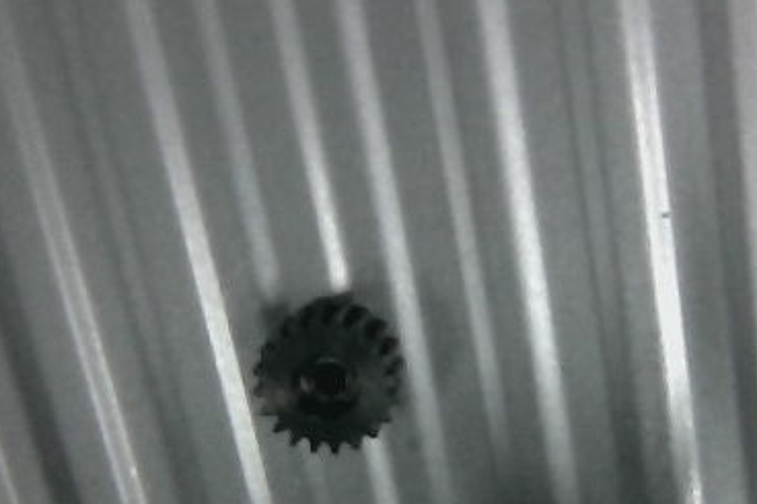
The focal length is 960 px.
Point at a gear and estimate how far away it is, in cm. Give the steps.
Location: (330, 367)
Edges: (287, 431), (377, 319)
Apparent size = √((377 − 287)² + (431 − 319)²) = 144 px
Actual size ≈ 2.1 cm
Depth = focal length × actual size ÷ apparent size = 960 × 2.1 ÷ 144 = 14.0 cm
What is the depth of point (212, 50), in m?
0.137
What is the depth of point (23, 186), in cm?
14.1
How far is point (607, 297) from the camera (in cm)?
14.6
